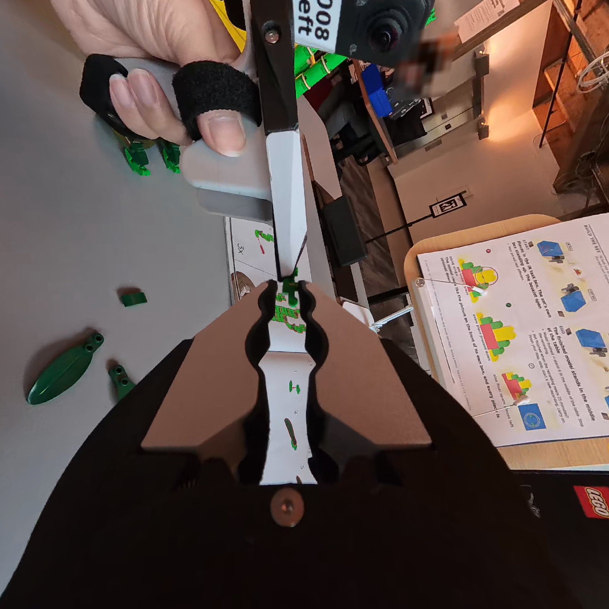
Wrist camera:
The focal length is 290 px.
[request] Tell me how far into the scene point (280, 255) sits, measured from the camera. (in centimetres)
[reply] Point (280, 255) sits about 14.0 cm away.
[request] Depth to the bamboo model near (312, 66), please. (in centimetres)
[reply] That's 32.2 cm.
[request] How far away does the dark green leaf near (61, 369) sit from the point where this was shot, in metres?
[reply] The dark green leaf near (61, 369) sits about 0.149 m away.
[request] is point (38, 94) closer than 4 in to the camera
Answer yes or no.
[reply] No
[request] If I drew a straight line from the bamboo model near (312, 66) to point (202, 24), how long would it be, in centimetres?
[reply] Around 23.9 cm.
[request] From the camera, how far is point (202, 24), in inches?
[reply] 5.2 in or so.
